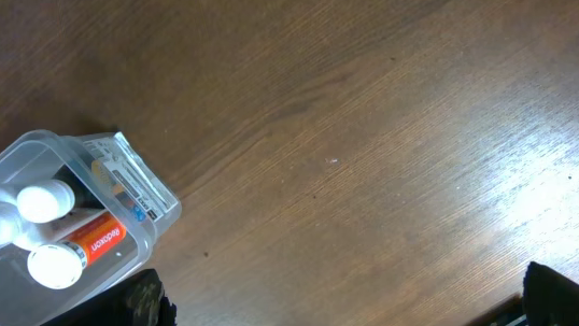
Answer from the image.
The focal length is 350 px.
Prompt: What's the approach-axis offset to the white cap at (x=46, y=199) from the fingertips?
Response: roughly 14.7 cm

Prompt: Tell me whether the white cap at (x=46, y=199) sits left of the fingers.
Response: yep

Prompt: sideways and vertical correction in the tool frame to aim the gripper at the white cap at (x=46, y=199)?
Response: 20.9 cm left, then 6.0 cm down

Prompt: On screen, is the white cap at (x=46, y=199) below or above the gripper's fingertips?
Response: above

